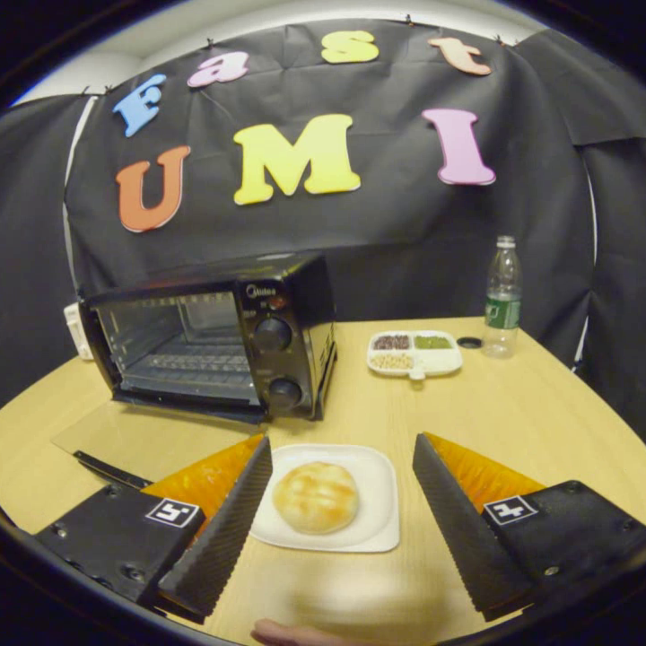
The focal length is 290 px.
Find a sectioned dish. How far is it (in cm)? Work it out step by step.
Position in the image: (414, 353)
Edge pixels: (366, 355), (461, 355)
Size in pixels = 461 − 366 = 95 px
Physical size ≈ 16.4 cm
Distance = focal length × physical size ÷ size in pixels = 290 × 16.4 ÷ 95 = 50.1 cm
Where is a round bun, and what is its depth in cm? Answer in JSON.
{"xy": [315, 496], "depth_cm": 18.9}
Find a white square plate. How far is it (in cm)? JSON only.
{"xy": [382, 501], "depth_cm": 21.3}
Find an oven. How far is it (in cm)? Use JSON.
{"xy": [210, 337], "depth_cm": 50.5}
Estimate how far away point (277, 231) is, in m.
0.726
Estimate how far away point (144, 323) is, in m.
0.411
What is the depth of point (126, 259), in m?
0.764
